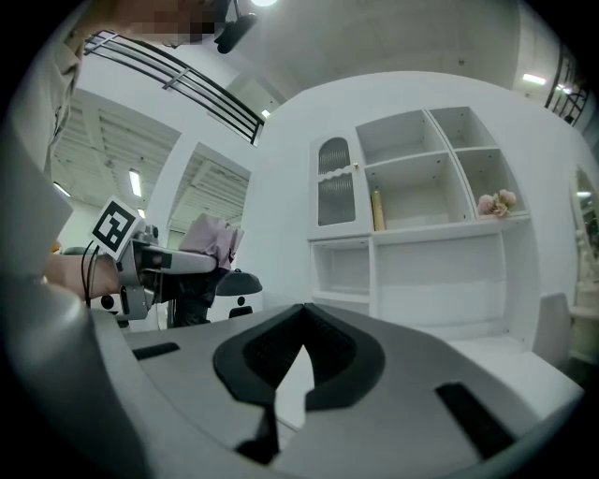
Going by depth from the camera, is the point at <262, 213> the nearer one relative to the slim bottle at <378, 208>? No
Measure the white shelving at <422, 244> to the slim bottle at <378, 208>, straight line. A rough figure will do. approx 11 in
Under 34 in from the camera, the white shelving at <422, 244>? Yes
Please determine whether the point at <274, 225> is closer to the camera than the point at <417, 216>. No
